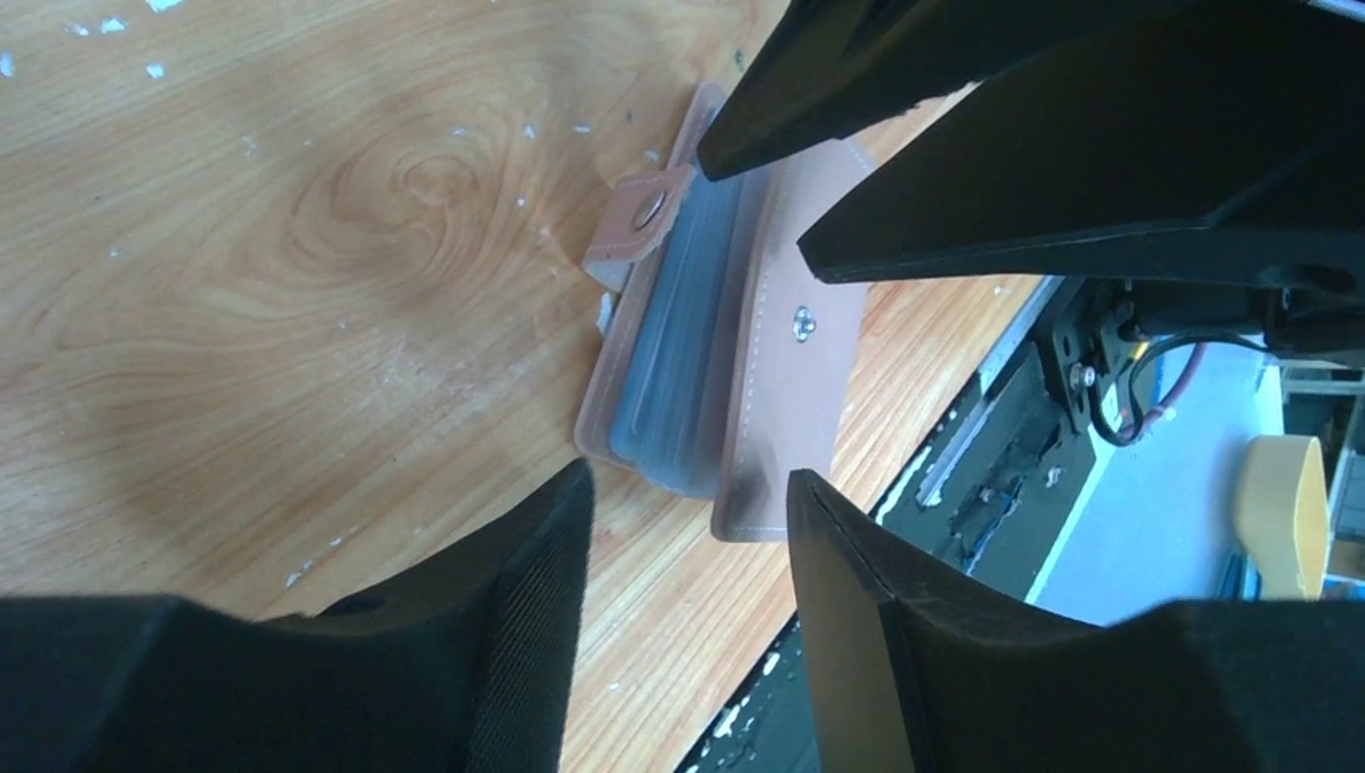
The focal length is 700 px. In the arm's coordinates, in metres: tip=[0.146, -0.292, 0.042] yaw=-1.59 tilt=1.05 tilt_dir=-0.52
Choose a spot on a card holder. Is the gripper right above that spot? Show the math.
Card holder: pixel (713, 403)
Going straight down, the gripper lands at: (641, 471)
Gap right in the picture ~ 0.012 m
Gap up in the picture ~ 0.016 m
Picture right, in the arm's axes = (cos(yaw), sin(yaw)) = (cos(-1.59), sin(-1.59)) = (-0.019, -1.000)
Picture up, in the arm's axes = (-sin(yaw), cos(yaw)) = (1.000, -0.019)
Move = gap right * picture right + gap up * picture up = 0.012 * (-0.019, -1.000) + 0.016 * (1.000, -0.019) = (0.016, -0.012) m
Goal = tip + move = (0.146, -0.292) + (0.016, -0.012) = (0.162, -0.304) m
Length of the move = sqrt(0.016**2 + (-0.012)**2) = 0.02000 m
Lined up (within 0.02 m)? 0.02000 >= 0.02, so no
